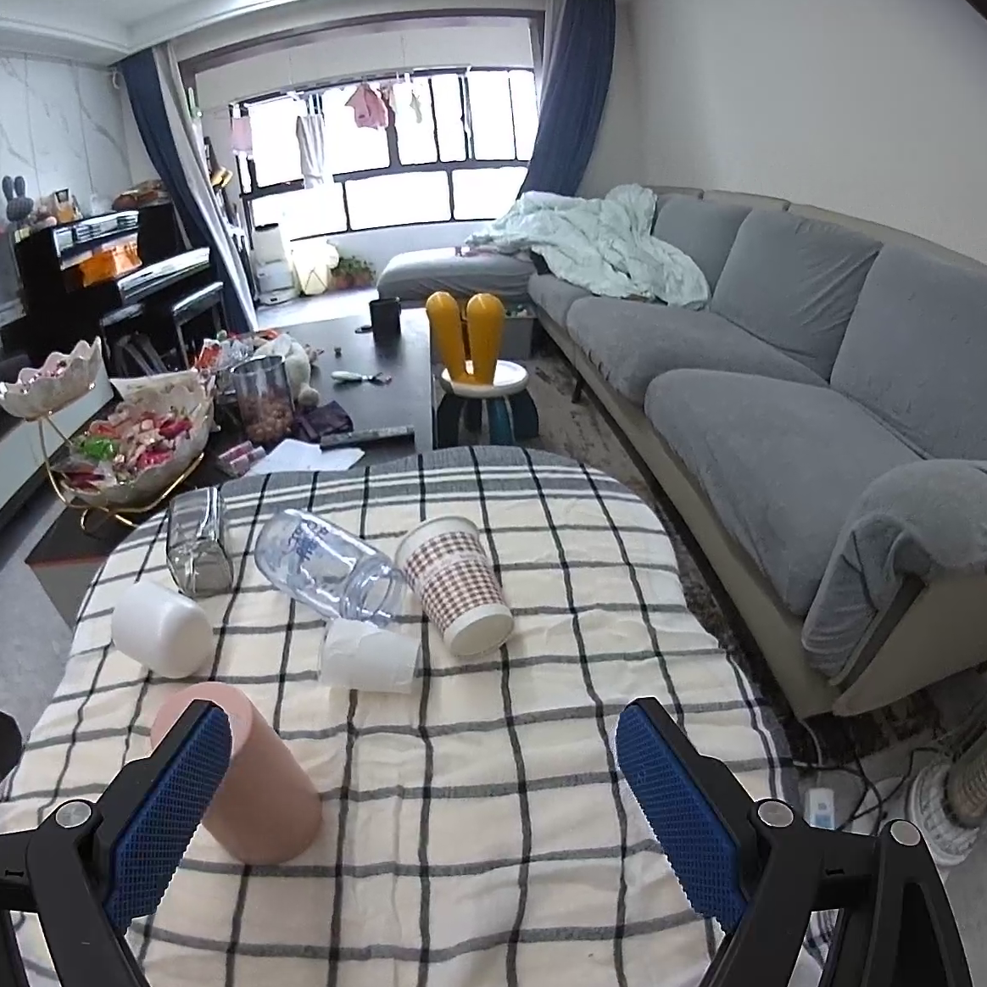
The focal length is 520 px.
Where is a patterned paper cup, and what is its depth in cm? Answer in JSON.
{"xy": [446, 562], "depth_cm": 38.5}
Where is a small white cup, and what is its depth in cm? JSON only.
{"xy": [158, 627], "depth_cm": 35.9}
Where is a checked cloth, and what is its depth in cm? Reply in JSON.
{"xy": [483, 911], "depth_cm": 24.2}
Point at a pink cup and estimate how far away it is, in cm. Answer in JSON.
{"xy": [262, 815], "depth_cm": 24.5}
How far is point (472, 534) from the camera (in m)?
0.40
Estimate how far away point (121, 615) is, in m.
0.36
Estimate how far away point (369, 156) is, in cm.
350.6
